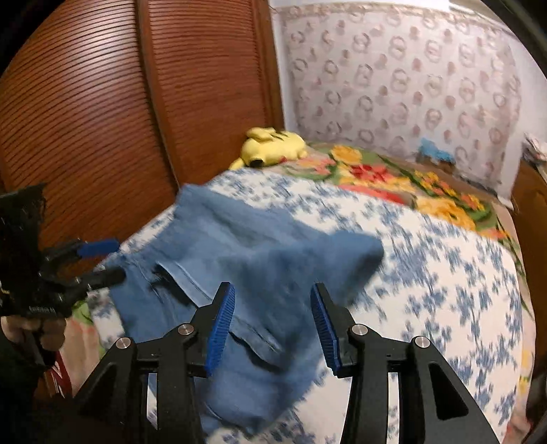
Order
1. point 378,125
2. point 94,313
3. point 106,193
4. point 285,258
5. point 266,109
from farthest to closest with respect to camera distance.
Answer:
point 378,125
point 266,109
point 106,193
point 94,313
point 285,258

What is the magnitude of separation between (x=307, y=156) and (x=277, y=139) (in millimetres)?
212

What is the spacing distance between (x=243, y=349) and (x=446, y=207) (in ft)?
3.445

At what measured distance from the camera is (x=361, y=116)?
172.9 centimetres

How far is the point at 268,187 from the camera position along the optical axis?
1.491 ft

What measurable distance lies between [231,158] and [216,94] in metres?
0.358

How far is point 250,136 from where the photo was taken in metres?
1.128

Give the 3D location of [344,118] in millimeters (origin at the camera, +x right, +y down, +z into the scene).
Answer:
(675, -999, 1843)

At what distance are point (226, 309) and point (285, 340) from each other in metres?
0.103

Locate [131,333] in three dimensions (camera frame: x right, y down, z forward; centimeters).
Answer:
(-16.7, 12.7, 18.9)

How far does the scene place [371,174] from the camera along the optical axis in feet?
3.476

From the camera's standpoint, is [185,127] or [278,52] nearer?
[185,127]

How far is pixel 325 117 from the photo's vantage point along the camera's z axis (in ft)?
6.430

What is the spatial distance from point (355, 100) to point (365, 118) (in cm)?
19.9

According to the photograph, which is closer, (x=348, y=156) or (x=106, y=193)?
(x=106, y=193)

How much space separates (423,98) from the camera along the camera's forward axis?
1.284 m

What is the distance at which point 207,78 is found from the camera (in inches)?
32.45

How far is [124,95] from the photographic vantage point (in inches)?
23.12

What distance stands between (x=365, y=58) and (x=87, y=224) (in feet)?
7.266

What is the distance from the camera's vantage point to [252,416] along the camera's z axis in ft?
0.414

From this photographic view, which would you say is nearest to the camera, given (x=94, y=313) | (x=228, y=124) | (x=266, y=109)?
(x=94, y=313)

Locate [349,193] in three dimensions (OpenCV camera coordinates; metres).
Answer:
(0.147, -0.055, 0.402)

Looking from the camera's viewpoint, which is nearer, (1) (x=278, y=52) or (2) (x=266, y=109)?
(2) (x=266, y=109)
